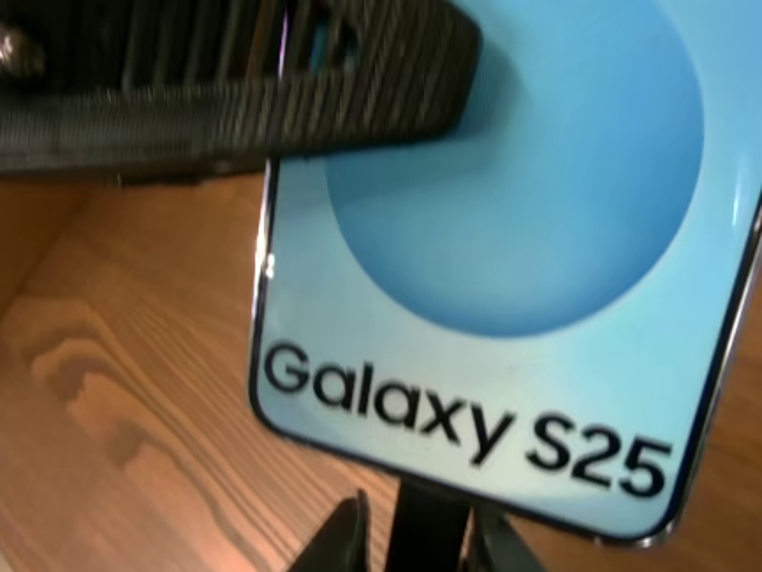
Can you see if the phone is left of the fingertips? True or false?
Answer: false
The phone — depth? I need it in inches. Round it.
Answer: ~3in
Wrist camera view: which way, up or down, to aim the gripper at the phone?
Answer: up
